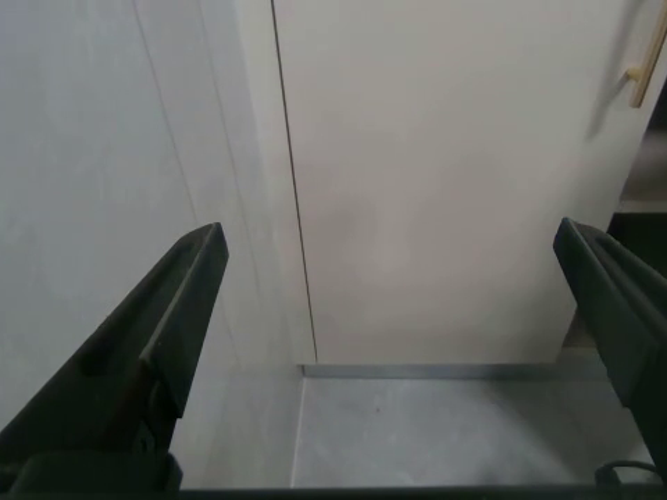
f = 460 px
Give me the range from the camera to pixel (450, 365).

Its depth is about 700 millimeters.

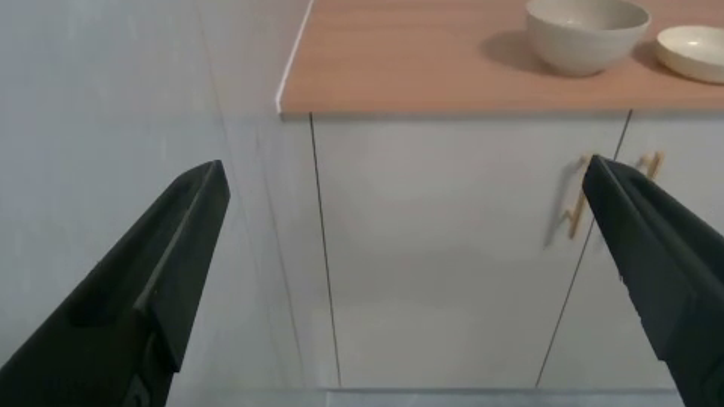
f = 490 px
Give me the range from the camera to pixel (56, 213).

Its depth is about 175 millimeters.

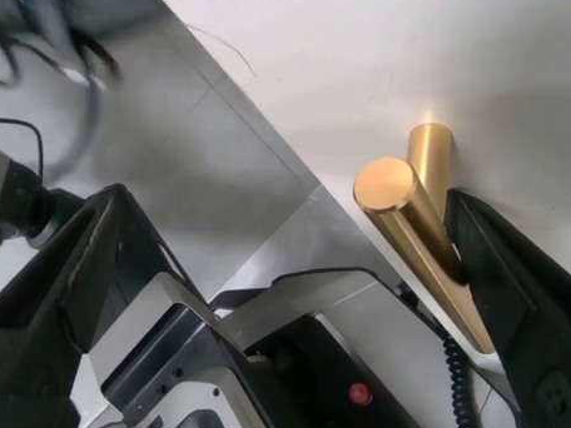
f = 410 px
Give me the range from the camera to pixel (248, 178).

Its depth is about 801 millimeters.

